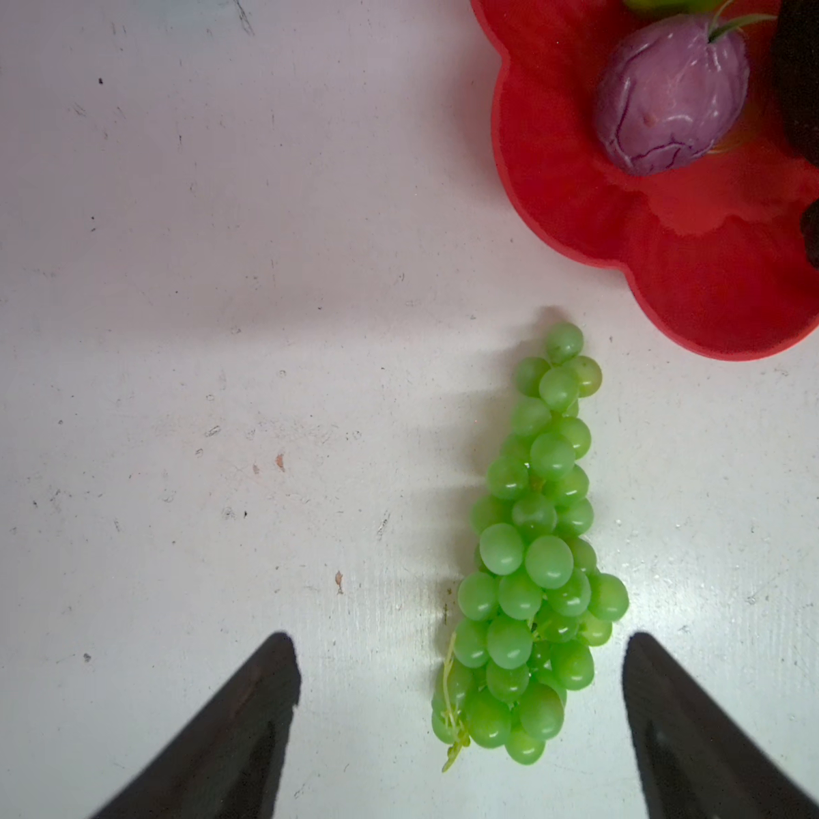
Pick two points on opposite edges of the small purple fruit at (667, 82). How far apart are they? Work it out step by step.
Actual span ≈ 5.6 cm
Edge pixels: (608, 60), (742, 110)
Apparent span = √((742 - 608)² + (110 - 60)²) = 143 px
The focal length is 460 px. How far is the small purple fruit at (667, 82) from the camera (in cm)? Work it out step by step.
Depth = focal length · actual span / apparent span = 460 · 5.6 / 143 = 18.0 cm
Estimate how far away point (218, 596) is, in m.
0.230
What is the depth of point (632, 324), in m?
0.232
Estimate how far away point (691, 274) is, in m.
0.214
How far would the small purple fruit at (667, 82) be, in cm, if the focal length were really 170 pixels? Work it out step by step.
Depth = focal length · actual span / apparent span = 170 · 5.6 / 143 = 6.7 cm
